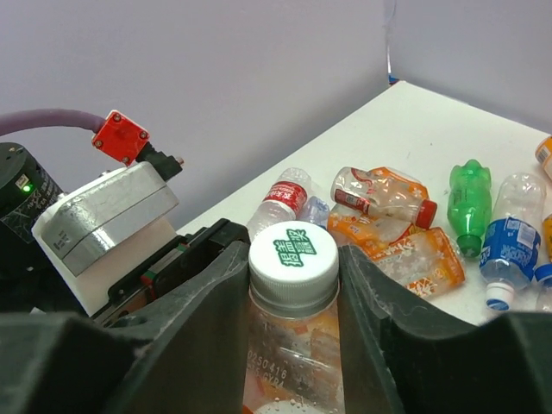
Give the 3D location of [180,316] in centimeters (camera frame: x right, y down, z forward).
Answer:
(-1.9, 2.2, 7.8)

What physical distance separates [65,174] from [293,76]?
0.442 m

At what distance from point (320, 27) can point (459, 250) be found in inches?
19.49

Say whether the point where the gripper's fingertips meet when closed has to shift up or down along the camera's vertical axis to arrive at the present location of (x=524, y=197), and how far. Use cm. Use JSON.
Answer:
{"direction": "up", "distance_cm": 3.2}

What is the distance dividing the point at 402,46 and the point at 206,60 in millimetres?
443

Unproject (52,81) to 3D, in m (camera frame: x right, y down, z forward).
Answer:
(-0.305, -0.172, 0.530)

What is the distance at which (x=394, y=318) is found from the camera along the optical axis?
7.4cm

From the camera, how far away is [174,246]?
206mm

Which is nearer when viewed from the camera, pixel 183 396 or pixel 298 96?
pixel 183 396

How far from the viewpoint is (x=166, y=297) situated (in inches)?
3.65

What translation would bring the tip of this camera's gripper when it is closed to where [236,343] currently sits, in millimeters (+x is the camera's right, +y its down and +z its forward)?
(-19, 22, -38)

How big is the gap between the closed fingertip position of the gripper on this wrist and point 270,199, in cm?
48.1

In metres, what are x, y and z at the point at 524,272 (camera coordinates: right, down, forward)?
(0.297, 0.079, 0.424)

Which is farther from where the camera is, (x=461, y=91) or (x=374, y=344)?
(x=461, y=91)

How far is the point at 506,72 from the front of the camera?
0.638 meters

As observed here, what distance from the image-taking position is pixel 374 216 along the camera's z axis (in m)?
0.526

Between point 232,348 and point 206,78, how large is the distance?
0.611 metres

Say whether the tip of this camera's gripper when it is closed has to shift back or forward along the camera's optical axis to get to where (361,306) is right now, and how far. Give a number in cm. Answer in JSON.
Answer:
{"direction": "back", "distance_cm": 5.9}

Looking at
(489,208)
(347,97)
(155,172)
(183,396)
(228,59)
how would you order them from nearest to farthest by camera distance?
(183,396)
(155,172)
(489,208)
(228,59)
(347,97)

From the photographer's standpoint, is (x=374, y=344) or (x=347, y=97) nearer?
(x=374, y=344)

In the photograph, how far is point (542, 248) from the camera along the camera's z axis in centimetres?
46.4

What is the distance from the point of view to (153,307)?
8.6 centimetres

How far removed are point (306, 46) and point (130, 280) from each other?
65.8 centimetres

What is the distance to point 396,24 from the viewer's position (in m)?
0.784

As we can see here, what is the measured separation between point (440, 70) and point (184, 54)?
1.689 feet

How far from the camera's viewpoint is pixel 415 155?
2.216ft

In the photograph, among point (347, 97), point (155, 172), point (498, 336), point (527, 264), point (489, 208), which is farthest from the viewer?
point (347, 97)
